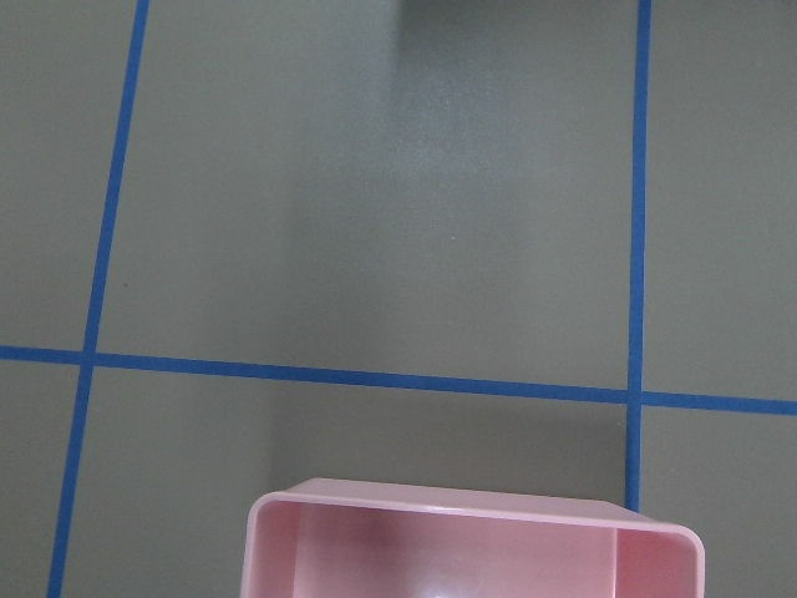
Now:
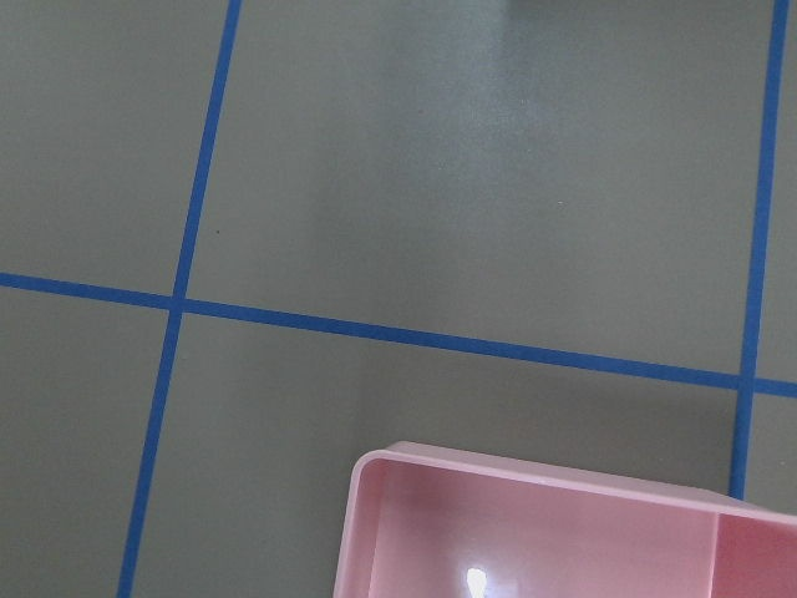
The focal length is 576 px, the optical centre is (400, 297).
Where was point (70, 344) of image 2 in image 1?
out of view
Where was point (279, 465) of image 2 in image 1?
[196, 511]
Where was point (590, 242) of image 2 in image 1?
[483, 273]
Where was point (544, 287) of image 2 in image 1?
[443, 318]
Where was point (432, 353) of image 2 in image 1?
[340, 389]
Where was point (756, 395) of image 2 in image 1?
[644, 408]
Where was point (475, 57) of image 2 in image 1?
[365, 105]
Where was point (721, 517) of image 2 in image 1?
[618, 531]
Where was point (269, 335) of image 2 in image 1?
[180, 383]
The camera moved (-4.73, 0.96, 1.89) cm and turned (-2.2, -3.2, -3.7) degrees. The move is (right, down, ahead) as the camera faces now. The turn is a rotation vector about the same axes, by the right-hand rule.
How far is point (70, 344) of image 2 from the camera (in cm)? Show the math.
Match in image 1: out of view, so can't triangulate
Estimated depth: about 42.9 cm
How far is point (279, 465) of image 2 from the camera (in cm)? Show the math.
Match in image 1: (196, 511)
Lens distortion: small
Without the rotation = (196, 511) rotated by (2.2, 3.2, 3.7) degrees = (222, 470)
Shift in x = 222 - 279 = -57 px
Pixels from centre = 222 - 400 = -178 px
Depth = (focal length * move right - pixels from centre * move ahead) / shift = (576 * (-4.73) - (-178) * 1.89) / (-57) = (-2724.48 - (-336.42)) / (-57) = -2388.06 / (-57) = 41.9 cm
